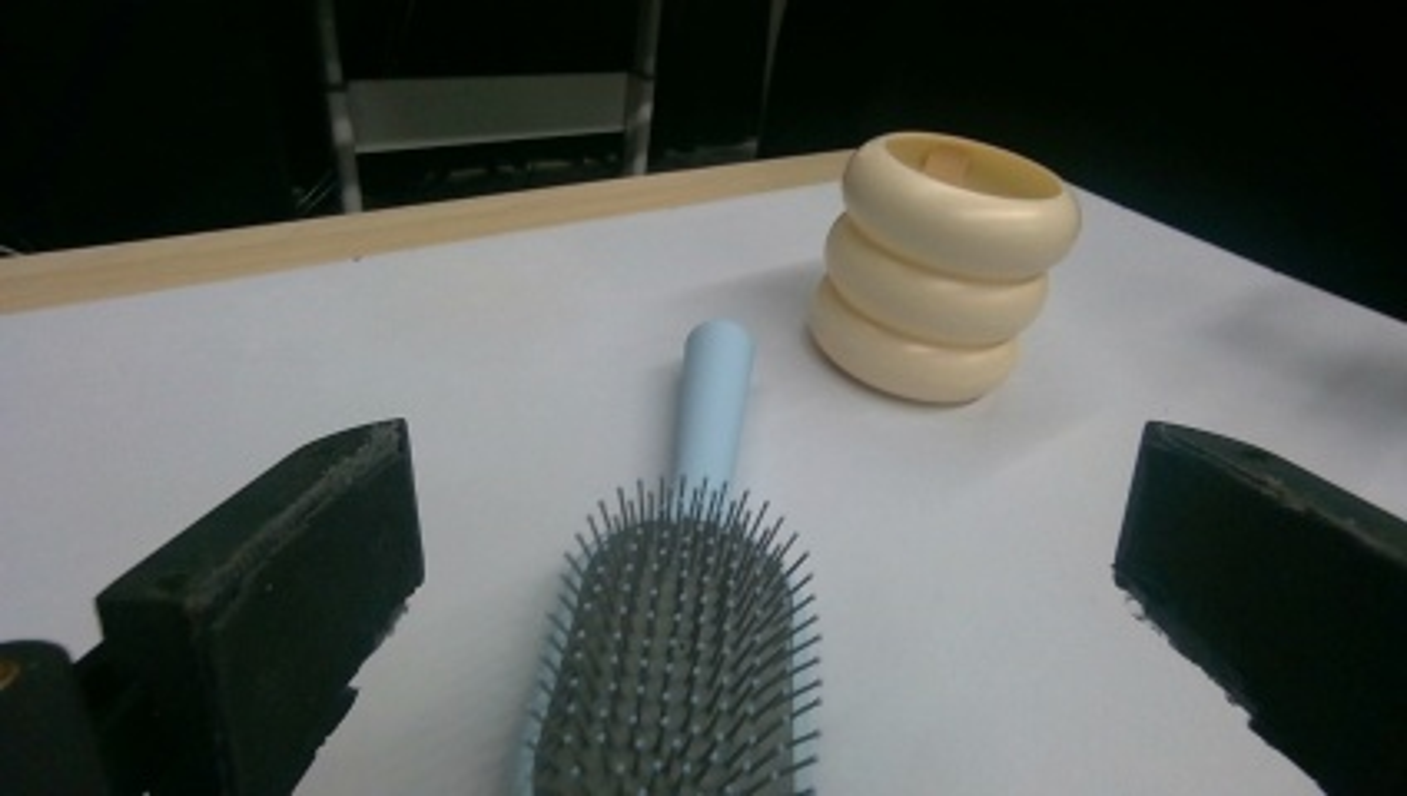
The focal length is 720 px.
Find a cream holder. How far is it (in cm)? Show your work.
Position in the image: (954, 227)
Edge pixels: (831, 232), (1039, 302)
Span in the image = sqrt((1039 - 831)^2 + (302 - 232)^2) = 219 px
Real span ≈ 9.4 cm
Depth = focal length * real span / span in the image = 720 * 9.4 / 219 = 30.9 cm
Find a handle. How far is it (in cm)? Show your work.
Position in the image: (721, 339)
Edge pixels: (683, 399), (745, 405)
Span in the image = sqrt((745 - 683)^2 + (405 - 399)^2) = 62 px
Real span ≈ 2.5 cm
Depth = focal length * real span / span in the image = 720 * 2.5 / 62 = 29.0 cm
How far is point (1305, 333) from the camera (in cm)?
47.4
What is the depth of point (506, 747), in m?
0.19
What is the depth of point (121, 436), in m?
0.25
